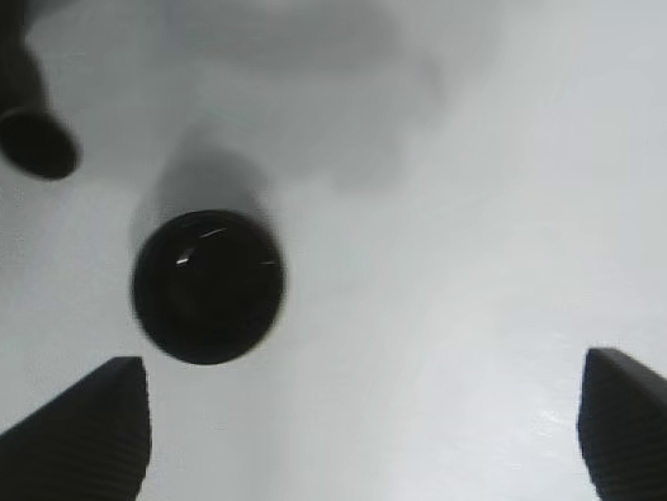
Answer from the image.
1. Is the spot at column 245, row 334 nearer to the point the photo was taken from than the spot at column 48, row 468? Return JSON.
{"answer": false}
2. Would the teacup located at column 206, row 284 be more than 20 cm from the camera in this shot? Return JSON.
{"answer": true}
3. Determine the distance from the teacup located at column 206, row 284 to the spot at column 245, row 334. Use centimetres. Return JSON.
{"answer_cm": 2.5}
4. How far would I have to move to get from the spot at column 439, row 261 to the spot at column 103, row 332 in a straight line? Use centimetres. Return JSON.
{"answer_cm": 14.1}
